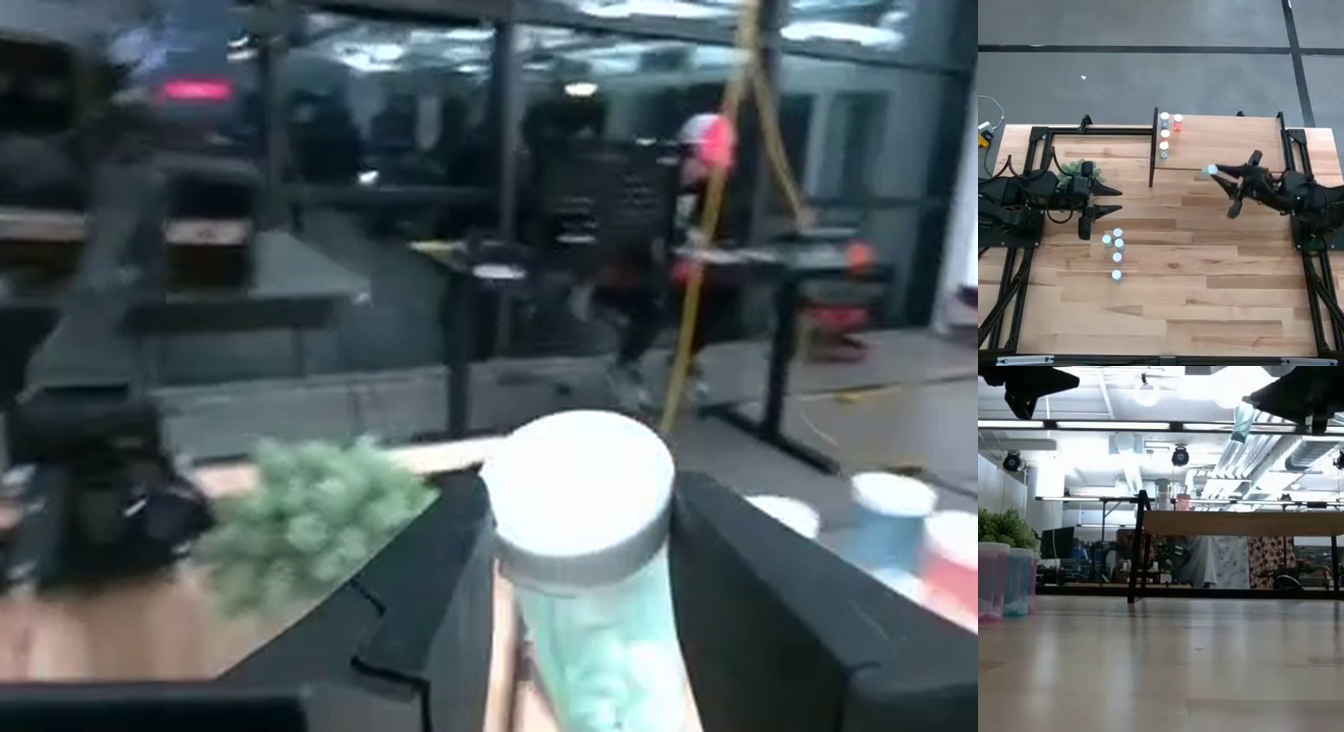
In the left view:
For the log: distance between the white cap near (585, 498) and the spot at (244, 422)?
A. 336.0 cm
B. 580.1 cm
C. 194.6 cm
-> A. 336.0 cm
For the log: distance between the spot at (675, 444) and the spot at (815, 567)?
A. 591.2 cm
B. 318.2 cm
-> B. 318.2 cm
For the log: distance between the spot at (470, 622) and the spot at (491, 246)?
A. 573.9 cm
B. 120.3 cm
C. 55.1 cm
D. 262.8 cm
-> D. 262.8 cm
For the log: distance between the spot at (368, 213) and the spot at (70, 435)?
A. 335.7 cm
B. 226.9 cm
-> A. 335.7 cm
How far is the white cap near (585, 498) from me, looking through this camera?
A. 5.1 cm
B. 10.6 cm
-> B. 10.6 cm
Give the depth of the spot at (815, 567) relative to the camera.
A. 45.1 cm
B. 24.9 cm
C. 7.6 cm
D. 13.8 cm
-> C. 7.6 cm
